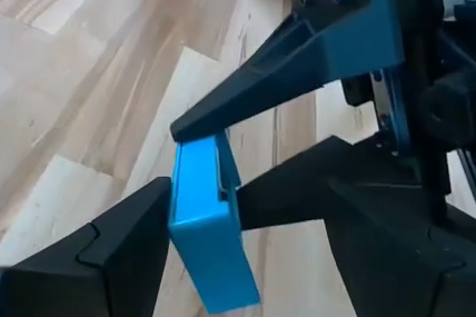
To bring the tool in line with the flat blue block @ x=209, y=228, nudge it left.
